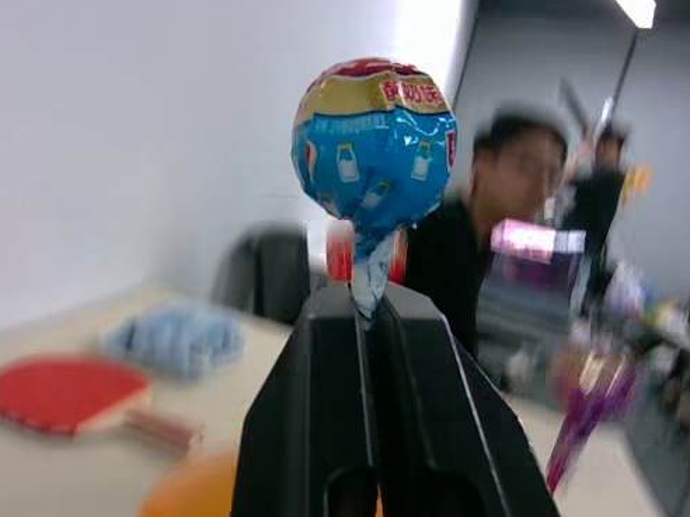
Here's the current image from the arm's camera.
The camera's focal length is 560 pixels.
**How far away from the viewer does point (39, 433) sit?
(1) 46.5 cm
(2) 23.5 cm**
(1)

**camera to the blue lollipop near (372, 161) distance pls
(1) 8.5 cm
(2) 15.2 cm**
(1)

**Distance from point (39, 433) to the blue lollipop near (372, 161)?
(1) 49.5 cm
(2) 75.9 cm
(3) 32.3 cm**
(1)

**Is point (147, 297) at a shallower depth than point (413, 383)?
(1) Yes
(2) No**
(2)

